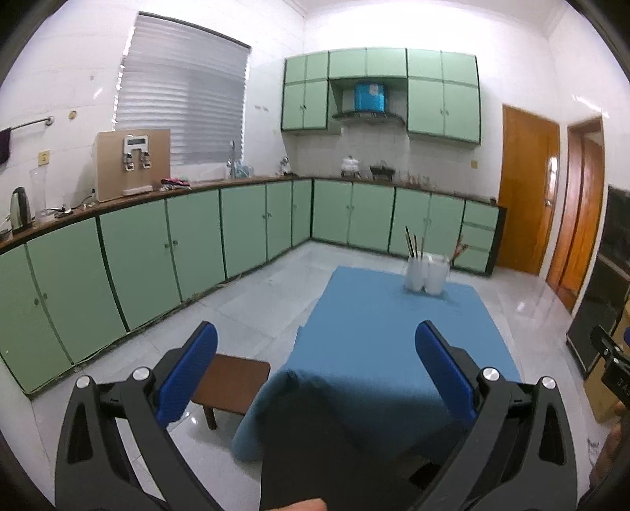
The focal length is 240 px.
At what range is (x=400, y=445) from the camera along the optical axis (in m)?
0.421

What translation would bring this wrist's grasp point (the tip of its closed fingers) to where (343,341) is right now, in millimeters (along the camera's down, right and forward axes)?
(170, 66, 433)

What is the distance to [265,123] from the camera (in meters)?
2.479

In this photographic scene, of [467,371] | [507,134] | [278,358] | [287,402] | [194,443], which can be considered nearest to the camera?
[467,371]

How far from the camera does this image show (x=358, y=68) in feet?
6.755

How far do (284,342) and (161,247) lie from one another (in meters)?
0.901

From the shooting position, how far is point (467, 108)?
1725 millimetres

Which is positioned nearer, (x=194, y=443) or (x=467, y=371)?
(x=467, y=371)

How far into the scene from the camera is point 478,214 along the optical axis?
6.452ft

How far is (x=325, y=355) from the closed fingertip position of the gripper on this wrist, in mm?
428

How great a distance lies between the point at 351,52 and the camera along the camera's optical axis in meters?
2.007

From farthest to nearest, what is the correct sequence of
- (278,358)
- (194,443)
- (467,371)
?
(278,358) > (194,443) > (467,371)

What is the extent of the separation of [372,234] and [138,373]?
2.608 m

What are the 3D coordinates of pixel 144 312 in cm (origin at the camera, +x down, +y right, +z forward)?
(32.3, -101.7, 114.3)

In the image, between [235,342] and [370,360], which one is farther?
[235,342]

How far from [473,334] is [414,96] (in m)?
2.396

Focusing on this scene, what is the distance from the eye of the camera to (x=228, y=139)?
2.091 m

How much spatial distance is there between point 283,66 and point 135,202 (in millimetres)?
2668

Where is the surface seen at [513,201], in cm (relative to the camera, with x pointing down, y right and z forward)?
(-67.9, 235.2, 212.6)

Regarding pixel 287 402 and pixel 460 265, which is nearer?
pixel 287 402

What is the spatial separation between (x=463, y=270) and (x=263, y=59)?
10.769 ft

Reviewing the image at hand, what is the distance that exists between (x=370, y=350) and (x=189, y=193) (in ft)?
4.411

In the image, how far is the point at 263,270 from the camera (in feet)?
6.894

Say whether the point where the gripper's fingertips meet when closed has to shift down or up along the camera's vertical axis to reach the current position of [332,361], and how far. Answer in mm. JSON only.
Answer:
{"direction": "down", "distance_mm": 194}

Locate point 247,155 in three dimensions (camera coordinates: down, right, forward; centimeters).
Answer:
(-110.5, -74.1, 237.7)

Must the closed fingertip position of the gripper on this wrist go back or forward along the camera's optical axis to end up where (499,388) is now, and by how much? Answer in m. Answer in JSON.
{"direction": "back", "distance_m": 0.072}

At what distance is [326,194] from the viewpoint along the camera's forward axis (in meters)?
2.661
